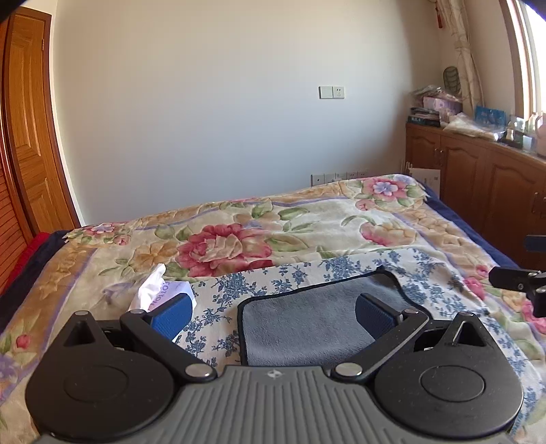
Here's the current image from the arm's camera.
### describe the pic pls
A black gripper faces a flower-patterned bedspread with a dark grey cloth laid on it, in a room with a wooden door on the left and a cluttered wooden cabinet on the right.

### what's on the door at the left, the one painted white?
It's brown wood, not white.

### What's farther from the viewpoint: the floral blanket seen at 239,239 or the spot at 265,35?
spot at 265,35

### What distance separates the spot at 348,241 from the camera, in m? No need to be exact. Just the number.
0.61

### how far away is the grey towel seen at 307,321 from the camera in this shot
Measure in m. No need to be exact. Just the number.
0.37

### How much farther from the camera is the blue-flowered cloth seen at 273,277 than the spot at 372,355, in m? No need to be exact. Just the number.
0.42

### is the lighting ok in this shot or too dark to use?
It's bright enough, with light coming in from the window side on the right.

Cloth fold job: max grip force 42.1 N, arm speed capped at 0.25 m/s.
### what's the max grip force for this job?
The max grip force is 42.1 N.

